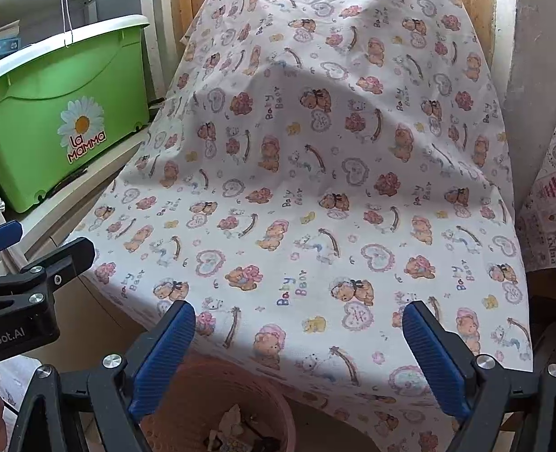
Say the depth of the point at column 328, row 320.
About 8.3 in

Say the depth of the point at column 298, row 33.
About 11.7 in

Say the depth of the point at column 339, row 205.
About 12.8 in

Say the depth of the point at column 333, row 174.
About 13.2 in

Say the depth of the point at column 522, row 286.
About 7.8 in

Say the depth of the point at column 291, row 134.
About 12.8 in

